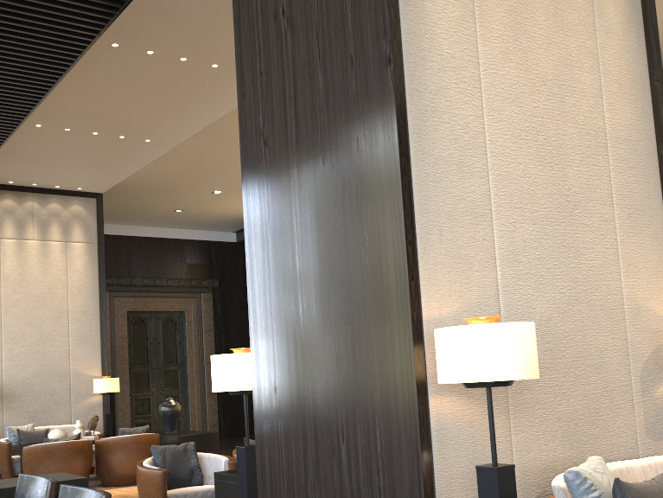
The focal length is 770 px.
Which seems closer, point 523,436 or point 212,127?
point 523,436

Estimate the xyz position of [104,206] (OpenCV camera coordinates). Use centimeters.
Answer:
(-404, -76, 1349)

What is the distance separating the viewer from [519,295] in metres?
3.56

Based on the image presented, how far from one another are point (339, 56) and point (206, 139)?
22.7ft

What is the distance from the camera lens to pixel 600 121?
13.7ft

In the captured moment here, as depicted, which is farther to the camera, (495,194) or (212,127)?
(212,127)

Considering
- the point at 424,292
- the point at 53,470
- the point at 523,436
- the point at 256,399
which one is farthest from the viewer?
the point at 53,470

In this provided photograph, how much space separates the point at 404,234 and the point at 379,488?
107 cm

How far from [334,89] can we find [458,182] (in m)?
0.72

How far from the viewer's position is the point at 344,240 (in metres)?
3.47

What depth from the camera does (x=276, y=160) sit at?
3.95 metres

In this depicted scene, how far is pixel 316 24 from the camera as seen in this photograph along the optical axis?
372cm

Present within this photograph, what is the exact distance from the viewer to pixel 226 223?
15.7 meters

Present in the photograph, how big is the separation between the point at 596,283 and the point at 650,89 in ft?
4.37

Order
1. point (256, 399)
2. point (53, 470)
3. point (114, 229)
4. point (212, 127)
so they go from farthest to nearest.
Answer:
point (114, 229) → point (212, 127) → point (53, 470) → point (256, 399)

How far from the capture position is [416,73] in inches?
133

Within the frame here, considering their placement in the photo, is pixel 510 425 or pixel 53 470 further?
pixel 53 470

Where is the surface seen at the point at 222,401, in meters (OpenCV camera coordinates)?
(-2.28, 3.19, 15.77)

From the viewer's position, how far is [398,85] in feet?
10.8

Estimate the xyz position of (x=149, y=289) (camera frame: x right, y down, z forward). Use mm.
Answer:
(-3662, 804, 15185)

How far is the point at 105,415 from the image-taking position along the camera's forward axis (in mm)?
10898

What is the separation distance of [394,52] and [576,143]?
125cm

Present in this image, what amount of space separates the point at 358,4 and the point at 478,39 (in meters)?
0.61
